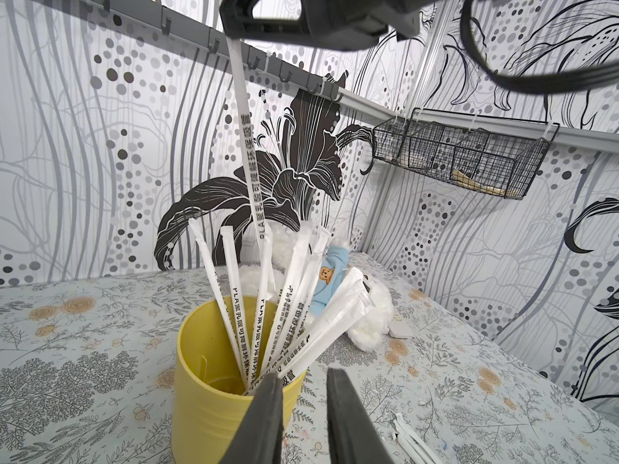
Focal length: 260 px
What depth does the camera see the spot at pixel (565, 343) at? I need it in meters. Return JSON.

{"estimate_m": 0.590}

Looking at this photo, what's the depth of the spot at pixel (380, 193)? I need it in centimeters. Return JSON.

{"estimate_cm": 91.8}

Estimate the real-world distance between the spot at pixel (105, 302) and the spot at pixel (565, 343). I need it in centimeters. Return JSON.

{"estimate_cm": 91.9}

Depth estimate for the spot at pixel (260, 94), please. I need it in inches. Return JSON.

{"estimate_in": 21.7}

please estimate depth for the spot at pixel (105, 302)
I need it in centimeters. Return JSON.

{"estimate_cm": 41.7}

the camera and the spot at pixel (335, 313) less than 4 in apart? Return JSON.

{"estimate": false}

